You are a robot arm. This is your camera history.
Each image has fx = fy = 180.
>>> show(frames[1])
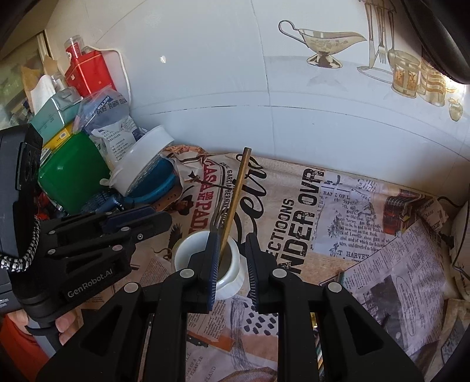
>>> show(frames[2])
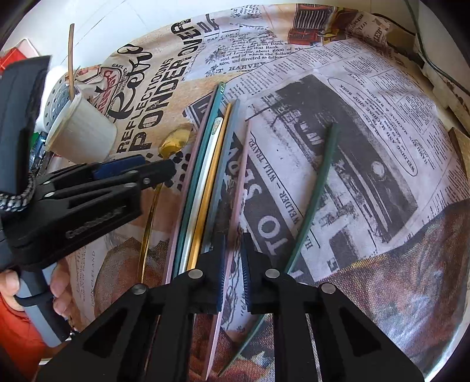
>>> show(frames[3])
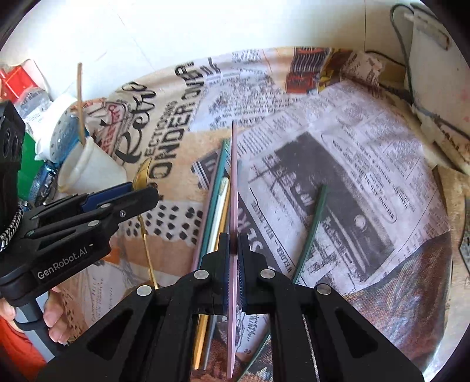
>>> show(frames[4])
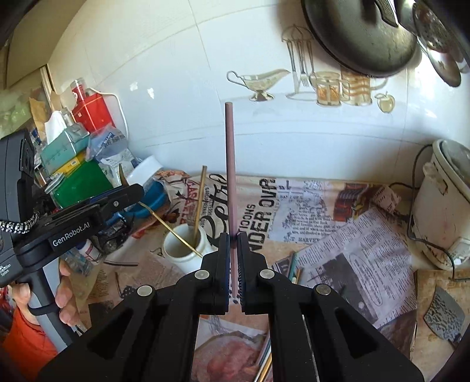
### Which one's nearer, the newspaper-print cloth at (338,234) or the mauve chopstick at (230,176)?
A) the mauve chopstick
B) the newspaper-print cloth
A

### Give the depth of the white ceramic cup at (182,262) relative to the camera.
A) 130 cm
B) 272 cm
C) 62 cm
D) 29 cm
D

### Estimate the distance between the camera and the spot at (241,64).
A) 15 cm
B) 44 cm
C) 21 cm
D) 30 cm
D

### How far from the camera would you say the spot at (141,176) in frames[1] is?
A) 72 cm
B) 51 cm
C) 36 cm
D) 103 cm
C

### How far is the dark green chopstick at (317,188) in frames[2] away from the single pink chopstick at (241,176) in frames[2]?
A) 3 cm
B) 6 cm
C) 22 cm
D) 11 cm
B

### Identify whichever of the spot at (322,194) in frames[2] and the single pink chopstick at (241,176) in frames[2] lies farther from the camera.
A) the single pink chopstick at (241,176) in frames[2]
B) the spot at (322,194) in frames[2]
A

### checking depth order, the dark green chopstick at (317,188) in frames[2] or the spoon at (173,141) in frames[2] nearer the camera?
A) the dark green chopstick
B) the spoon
A

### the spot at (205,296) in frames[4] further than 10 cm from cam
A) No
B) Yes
A

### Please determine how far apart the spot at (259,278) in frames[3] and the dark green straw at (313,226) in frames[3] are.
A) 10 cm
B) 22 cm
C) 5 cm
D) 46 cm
A

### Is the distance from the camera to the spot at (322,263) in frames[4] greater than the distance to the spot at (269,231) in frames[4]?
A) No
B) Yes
A

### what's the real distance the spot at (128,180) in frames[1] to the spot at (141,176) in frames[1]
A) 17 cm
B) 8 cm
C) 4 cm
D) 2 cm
C

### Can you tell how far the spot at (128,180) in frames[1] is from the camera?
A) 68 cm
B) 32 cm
B

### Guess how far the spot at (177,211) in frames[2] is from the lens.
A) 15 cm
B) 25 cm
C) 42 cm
A

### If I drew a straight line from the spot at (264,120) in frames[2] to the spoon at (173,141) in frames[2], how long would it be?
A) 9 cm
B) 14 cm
A

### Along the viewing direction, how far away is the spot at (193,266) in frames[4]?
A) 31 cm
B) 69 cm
A

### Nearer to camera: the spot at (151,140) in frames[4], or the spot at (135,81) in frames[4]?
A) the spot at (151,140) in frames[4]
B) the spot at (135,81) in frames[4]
B

